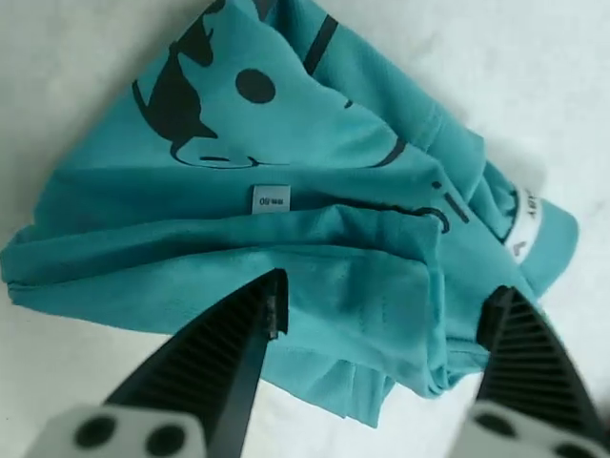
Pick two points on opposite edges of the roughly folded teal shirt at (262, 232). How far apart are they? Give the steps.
Real size ≈ 15.7 cm
Opposite edges: (111, 107), (449, 387)
Apparent size = √((449 − 111)² + (387 − 107)²) = 439 px
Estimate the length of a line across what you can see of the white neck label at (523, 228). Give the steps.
Real size ≈ 2.4 cm
Opposite edges: (516, 261), (532, 192)
Apparent size = √((532 − 516)² + (261 − 192)²) = 71 px
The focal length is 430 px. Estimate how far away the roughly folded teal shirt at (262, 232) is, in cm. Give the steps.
Depth = focal length × real size / apparent size = 430 × 15.7 / 439 = 15.4 cm
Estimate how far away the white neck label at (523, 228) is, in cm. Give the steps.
Depth = focal length × real size / apparent size = 430 × 2.4 / 71 = 14.5 cm
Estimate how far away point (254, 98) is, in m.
0.136
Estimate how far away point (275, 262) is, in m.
0.141
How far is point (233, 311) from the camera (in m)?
0.112
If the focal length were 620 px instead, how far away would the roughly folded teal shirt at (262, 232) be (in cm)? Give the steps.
Depth = focal length × real size / apparent size = 620 × 15.7 / 439 = 22.2 cm
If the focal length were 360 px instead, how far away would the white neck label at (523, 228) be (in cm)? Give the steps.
Depth = focal length × real size / apparent size = 360 × 2.4 / 71 = 12.2 cm
